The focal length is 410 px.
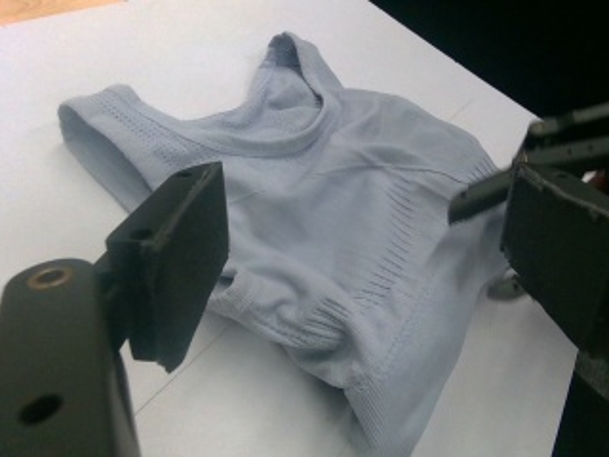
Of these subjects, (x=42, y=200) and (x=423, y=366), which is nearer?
(x=423, y=366)

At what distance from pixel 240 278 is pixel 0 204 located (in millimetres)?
148

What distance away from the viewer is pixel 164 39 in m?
0.382

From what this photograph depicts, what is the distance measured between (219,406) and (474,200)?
0.171 m

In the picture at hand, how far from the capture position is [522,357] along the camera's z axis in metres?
0.283

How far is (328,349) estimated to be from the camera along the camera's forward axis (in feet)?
0.736

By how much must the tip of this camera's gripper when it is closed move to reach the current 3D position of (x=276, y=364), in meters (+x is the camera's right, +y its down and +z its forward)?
(-0.029, 0.082, 0.131)

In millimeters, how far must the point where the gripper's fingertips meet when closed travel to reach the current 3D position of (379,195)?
206

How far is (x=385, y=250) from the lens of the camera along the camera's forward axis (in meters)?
0.278

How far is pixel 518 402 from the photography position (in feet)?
0.858

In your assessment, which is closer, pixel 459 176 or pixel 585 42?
pixel 459 176

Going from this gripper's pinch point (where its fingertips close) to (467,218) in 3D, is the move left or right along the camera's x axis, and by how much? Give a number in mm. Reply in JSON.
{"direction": "right", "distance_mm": 75}

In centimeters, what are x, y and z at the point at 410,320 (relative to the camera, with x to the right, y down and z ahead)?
(6.2, 5.4, 23.9)

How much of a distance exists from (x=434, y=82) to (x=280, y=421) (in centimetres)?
40.3

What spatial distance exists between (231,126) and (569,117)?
0.228 metres

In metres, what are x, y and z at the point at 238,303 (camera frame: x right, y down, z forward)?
(-0.035, 0.040, 0.224)

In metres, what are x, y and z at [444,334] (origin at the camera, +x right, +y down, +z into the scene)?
(0.083, 0.062, 0.238)

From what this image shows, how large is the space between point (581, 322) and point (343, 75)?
39.4cm

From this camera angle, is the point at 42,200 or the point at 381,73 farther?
the point at 381,73

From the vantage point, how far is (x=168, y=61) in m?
0.365

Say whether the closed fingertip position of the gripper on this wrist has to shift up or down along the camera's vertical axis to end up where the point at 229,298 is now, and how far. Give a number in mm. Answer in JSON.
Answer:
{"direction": "down", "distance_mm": 42}

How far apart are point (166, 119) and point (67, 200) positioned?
0.082m

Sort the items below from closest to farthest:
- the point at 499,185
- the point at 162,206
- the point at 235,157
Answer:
the point at 162,206 → the point at 499,185 → the point at 235,157

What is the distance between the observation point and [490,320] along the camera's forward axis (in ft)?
0.968

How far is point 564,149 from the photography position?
204mm

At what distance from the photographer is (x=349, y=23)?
0.496m

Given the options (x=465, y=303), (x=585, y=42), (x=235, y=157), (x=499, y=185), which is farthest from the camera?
(x=585, y=42)
